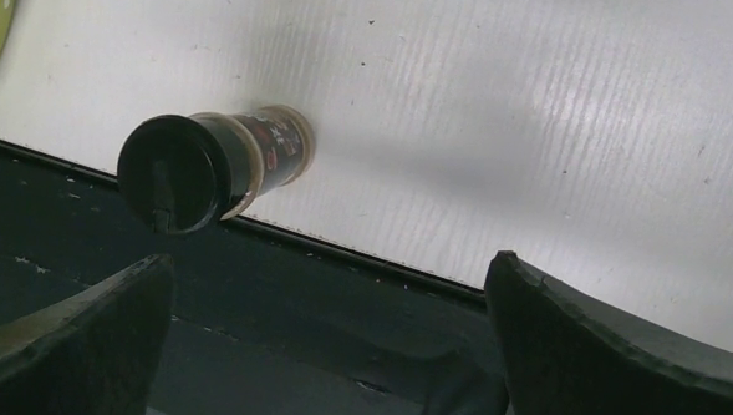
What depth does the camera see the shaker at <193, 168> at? 169 mm
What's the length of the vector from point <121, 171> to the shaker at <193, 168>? 27 mm
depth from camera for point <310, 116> 266 mm
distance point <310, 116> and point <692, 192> 175 mm
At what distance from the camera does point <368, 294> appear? 281 mm
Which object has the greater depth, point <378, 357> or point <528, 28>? Point <378, 357>
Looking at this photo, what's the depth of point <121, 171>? 174 mm
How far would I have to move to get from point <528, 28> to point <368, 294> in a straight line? 149 mm
